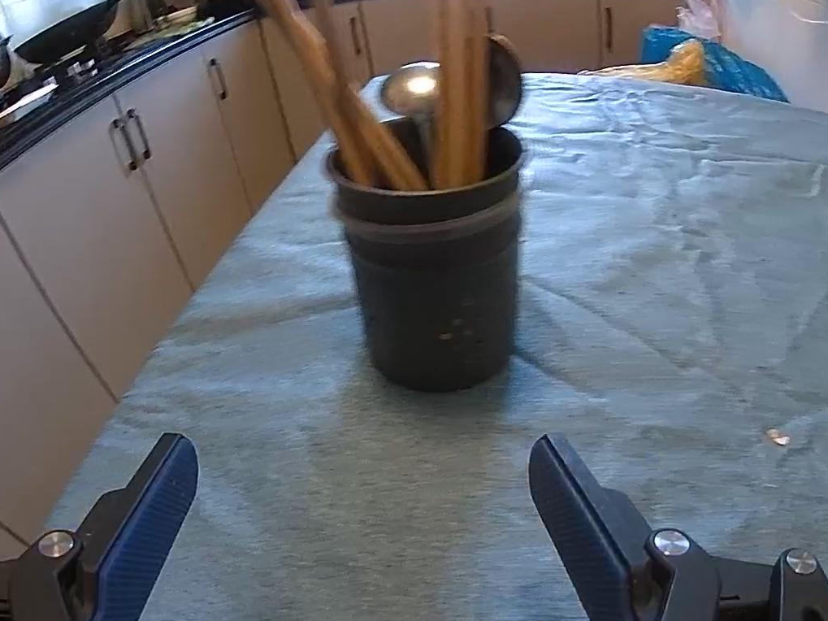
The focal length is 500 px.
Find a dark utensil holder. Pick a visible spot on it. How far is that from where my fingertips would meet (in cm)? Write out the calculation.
Where the fingertips would meet: pixel (363, 435), depth ≈ 13.1 cm
Dark utensil holder: pixel (435, 282), depth ≈ 18.4 cm
Ahead = object depth − fingertip depth = 18.4 − 13.1 = 5.3 cm
Right of the fingertips ≈ 2.7 cm
Down from the fingertips ≈ -4.3 cm
Distance = √(ahead² + right² + down²) = √(5.3² + 2.7² + (-4.3)²) = 7.3 cm
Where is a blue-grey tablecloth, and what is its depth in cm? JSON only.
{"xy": [735, 266], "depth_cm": 25.0}
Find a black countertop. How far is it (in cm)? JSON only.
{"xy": [61, 87], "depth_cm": 88.5}
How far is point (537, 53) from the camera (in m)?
1.32
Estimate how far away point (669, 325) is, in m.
0.23
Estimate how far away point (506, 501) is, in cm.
17.5
